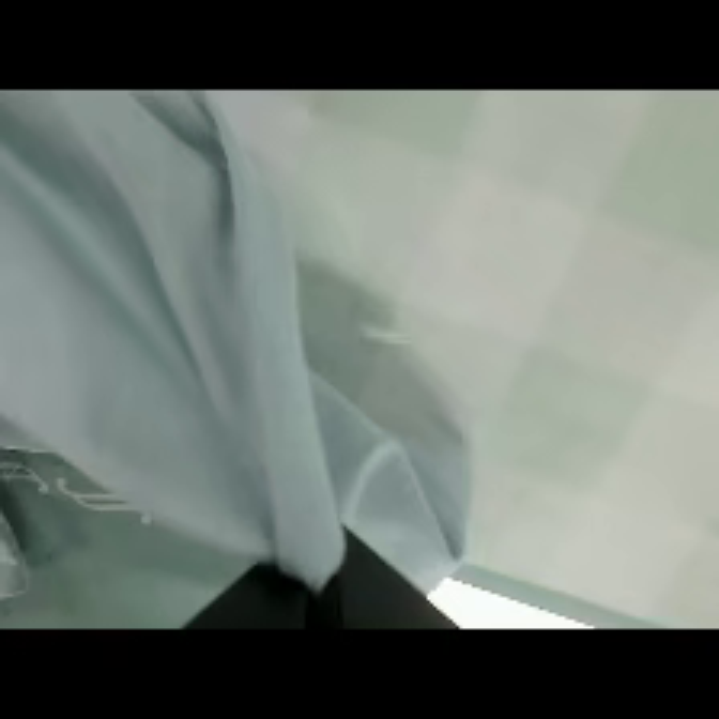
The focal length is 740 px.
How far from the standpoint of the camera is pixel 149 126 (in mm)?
197

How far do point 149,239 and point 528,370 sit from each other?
11.9 cm

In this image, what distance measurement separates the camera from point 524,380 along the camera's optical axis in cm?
22.7

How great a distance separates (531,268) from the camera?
0.211m

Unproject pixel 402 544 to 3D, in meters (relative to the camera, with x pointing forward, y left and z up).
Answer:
(0.254, -0.031, -0.050)

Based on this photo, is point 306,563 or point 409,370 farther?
point 409,370

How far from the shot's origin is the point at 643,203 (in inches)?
7.91

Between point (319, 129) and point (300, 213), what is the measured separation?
23mm

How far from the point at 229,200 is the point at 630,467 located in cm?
15.2

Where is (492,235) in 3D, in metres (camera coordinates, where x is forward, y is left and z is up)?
(0.207, -0.051, 0.046)

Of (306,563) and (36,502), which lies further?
(36,502)

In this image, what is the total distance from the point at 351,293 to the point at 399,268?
0.016 m

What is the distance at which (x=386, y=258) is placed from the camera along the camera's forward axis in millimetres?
211

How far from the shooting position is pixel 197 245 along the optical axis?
0.208m

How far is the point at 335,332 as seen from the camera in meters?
0.222

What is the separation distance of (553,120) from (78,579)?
225mm

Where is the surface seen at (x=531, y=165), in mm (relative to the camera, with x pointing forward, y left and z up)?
(198, -59, 63)

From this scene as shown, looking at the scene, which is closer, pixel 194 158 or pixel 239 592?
pixel 239 592

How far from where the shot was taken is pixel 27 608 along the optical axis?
0.940 ft

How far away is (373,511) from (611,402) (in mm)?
83

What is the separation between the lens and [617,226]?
204mm
